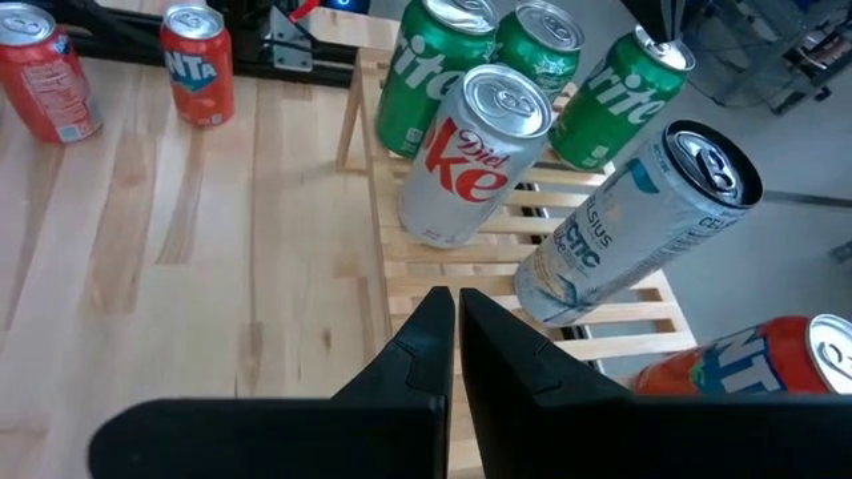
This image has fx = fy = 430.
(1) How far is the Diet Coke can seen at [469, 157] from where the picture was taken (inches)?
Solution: The depth is 9.2 in.
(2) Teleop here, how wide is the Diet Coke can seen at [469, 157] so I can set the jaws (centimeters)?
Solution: The Diet Coke can seen at [469, 157]: about 6.0 cm.
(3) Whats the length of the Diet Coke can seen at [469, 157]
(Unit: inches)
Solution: Around 5.0 in, longest side.
